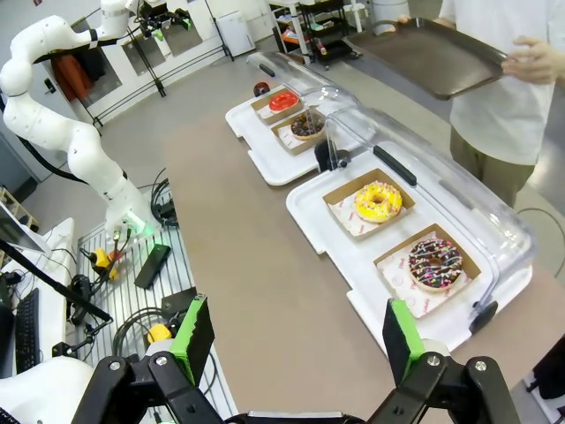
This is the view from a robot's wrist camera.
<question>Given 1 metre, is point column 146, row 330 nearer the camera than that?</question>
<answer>yes</answer>
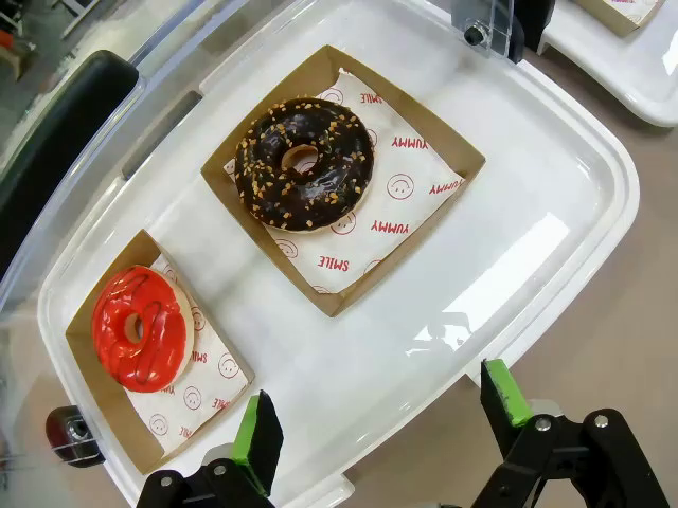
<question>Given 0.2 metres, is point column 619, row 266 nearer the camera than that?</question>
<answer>no</answer>
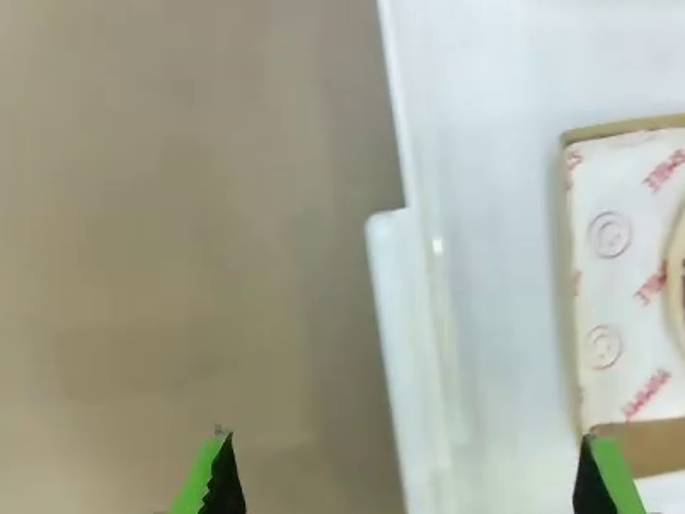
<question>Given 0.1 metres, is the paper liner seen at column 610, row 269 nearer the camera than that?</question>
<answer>no</answer>
